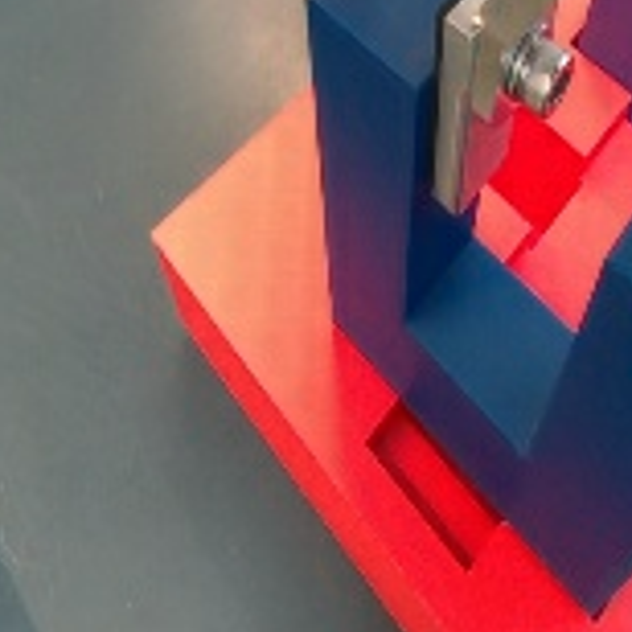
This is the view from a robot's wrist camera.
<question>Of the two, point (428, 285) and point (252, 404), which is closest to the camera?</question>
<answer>point (428, 285)</answer>
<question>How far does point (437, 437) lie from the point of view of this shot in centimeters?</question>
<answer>about 19.9 cm</answer>
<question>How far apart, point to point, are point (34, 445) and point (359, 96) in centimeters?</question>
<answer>about 18.7 cm</answer>
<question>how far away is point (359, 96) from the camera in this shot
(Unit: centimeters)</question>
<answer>about 13.8 cm</answer>
